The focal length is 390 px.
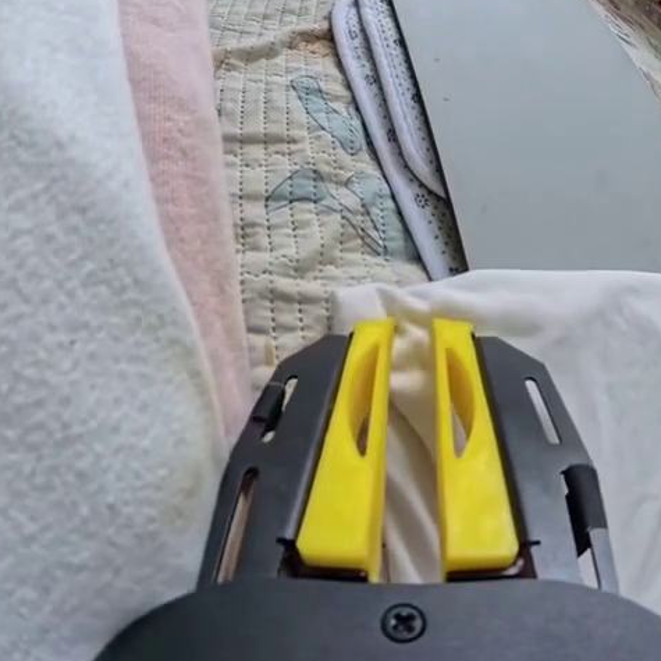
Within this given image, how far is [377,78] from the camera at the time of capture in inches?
10.84

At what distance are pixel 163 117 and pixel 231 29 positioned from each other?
26.4 cm

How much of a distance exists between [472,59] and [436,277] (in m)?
0.232

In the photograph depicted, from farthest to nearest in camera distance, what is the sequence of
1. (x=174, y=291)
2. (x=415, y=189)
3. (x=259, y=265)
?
1. (x=415, y=189)
2. (x=259, y=265)
3. (x=174, y=291)

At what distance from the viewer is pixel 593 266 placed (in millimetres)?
255

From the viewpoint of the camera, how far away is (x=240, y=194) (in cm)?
22.8

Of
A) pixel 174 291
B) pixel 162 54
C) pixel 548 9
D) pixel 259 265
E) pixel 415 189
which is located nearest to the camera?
pixel 174 291

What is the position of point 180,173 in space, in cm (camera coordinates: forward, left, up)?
(9.5, 4.1, 4.0)

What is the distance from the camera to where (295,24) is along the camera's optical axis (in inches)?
11.14

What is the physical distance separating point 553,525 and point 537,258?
22.7 cm

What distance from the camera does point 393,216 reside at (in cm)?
25.0

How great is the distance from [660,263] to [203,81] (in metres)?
0.403

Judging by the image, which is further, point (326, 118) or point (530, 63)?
point (530, 63)

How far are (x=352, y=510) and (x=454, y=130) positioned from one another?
274mm

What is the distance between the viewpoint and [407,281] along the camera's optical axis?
0.235 metres

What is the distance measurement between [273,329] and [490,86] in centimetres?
28.2

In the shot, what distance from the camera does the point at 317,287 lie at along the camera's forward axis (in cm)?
22.2

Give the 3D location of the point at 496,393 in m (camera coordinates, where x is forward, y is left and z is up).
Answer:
(0.086, -0.039, -0.015)

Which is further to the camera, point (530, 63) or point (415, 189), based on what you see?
point (530, 63)

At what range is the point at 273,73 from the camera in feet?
0.859

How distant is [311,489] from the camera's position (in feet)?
0.246

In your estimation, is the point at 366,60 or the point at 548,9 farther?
the point at 548,9

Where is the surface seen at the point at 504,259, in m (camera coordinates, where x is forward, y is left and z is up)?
(0.233, -0.112, 0.046)
